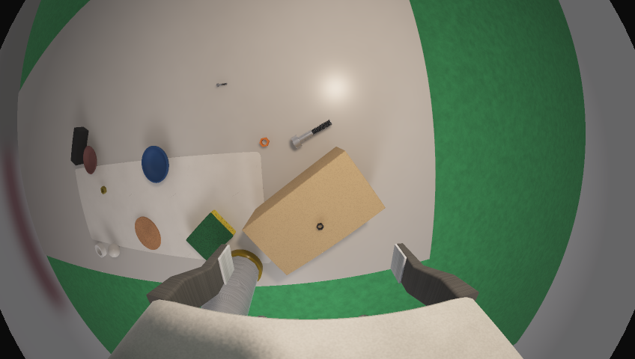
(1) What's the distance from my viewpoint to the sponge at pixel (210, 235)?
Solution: 39.5 cm
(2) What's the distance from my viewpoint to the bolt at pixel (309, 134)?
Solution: 37.1 cm
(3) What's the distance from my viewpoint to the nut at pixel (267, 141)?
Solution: 37.9 cm
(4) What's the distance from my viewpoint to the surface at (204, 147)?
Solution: 38.2 cm
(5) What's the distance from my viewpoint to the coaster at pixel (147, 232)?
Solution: 41.3 cm
